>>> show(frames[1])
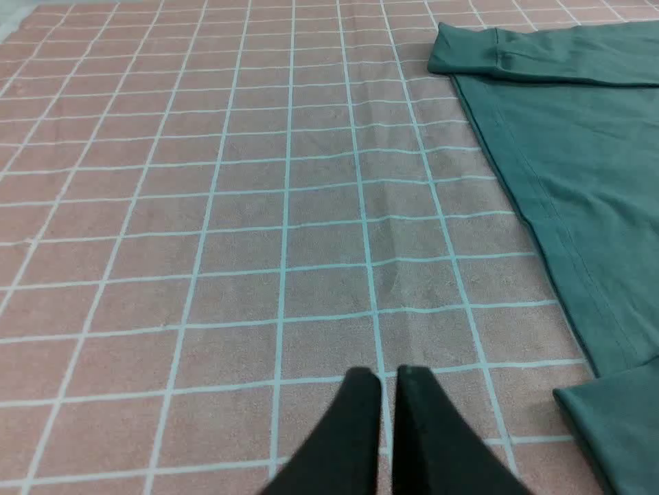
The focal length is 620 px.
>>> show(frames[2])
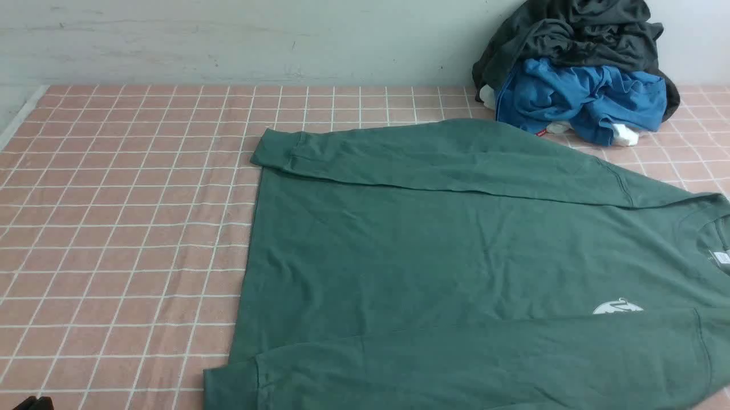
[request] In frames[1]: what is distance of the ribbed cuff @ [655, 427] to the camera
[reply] about 9.9 inches
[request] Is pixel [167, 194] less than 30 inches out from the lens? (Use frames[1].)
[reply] yes
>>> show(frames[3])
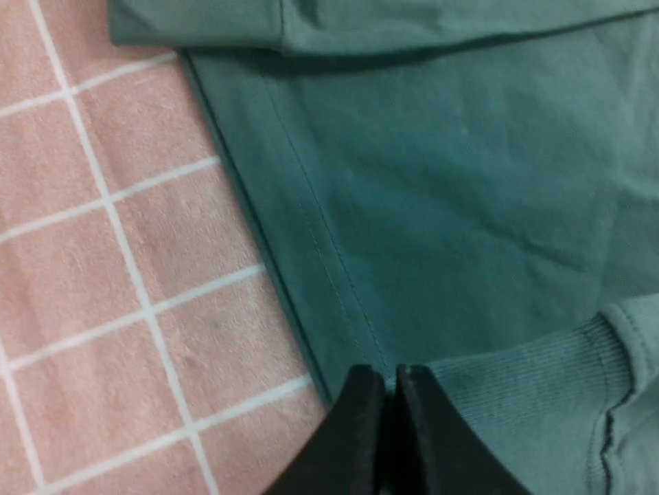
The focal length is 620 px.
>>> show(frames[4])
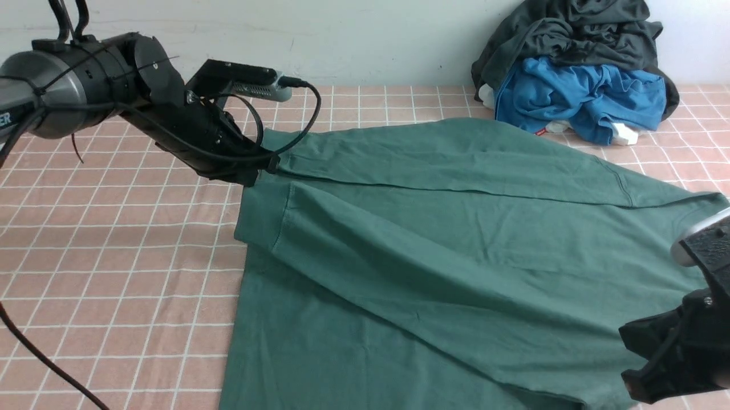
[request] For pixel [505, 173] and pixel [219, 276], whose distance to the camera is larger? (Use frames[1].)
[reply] pixel [505, 173]
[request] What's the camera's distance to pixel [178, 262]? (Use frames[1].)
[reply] about 13.8 inches
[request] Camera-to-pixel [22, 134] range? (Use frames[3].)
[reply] about 8.7 inches
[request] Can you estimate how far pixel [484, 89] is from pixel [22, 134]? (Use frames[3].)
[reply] about 6.3 inches
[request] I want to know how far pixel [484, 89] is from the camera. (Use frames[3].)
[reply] about 8.6 inches
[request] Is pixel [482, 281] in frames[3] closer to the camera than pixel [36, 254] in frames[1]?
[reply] yes
